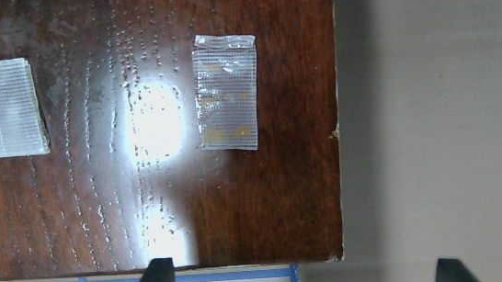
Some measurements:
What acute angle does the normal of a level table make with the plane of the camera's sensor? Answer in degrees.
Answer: 77
